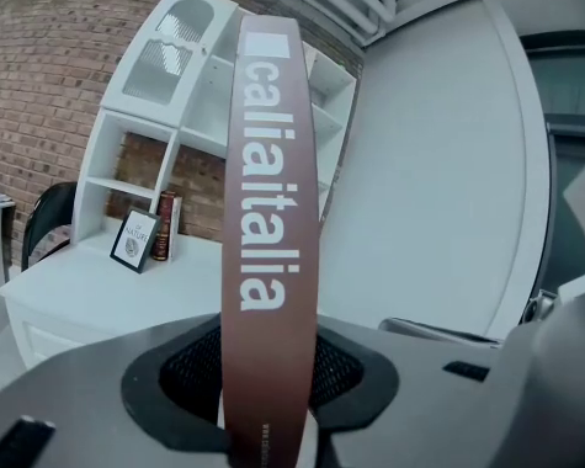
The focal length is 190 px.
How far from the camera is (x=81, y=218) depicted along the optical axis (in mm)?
410

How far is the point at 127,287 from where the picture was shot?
0.398 metres

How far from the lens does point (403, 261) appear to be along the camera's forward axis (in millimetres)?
865

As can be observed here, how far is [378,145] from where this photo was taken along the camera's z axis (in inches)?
42.19

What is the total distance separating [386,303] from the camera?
88.4 centimetres

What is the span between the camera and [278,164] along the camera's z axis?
0.076 metres

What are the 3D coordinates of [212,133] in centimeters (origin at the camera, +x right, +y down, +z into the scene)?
(-37.5, -49.1, 77.0)

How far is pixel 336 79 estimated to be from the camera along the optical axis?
84.6cm

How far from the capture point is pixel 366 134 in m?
1.158

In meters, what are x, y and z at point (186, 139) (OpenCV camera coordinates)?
(-0.422, -0.388, 0.622)

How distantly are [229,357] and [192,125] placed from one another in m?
0.963

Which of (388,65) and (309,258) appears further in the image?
(388,65)

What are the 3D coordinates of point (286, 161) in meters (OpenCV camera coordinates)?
(-0.002, -0.031, 0.076)

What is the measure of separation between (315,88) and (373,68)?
2.179ft

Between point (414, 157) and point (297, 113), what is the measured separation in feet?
3.560

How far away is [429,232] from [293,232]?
0.947 metres

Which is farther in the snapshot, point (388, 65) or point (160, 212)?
point (388, 65)

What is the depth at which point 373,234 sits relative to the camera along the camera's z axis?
1025mm

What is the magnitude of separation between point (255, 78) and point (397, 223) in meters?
1.016

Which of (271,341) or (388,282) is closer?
(271,341)

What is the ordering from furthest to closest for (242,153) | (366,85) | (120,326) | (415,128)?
(366,85) → (415,128) → (120,326) → (242,153)

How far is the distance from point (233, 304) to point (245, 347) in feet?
0.068

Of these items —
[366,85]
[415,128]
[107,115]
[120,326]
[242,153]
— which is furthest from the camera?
[366,85]
